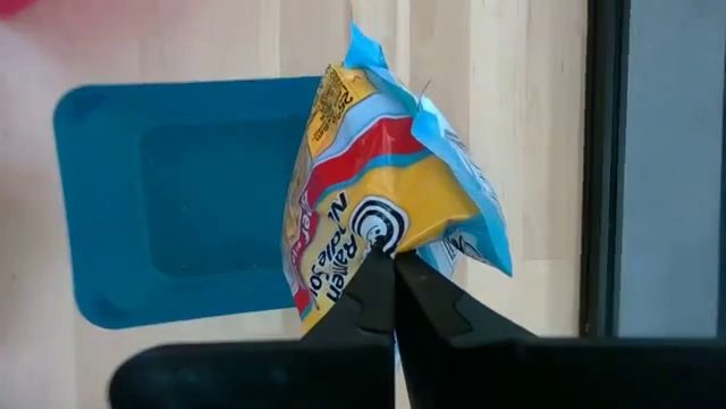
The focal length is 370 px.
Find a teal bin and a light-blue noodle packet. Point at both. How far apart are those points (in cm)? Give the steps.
Teal bin: pixel (170, 203), depth ≈ 25.5 cm
Light-blue noodle packet: pixel (380, 186), depth ≈ 10.4 cm
Gap across the image ≈ 13.8 cm
Depth gap = 25.5 - 10.4 = 15.1 cm
Total distance = sqrt(gap across the image^2 + depth gap^2) = sqrt(13.8^2 + 15.1^2) = 20.5 cm
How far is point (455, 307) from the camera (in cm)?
7.0
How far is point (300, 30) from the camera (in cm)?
26.1
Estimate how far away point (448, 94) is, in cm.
27.9
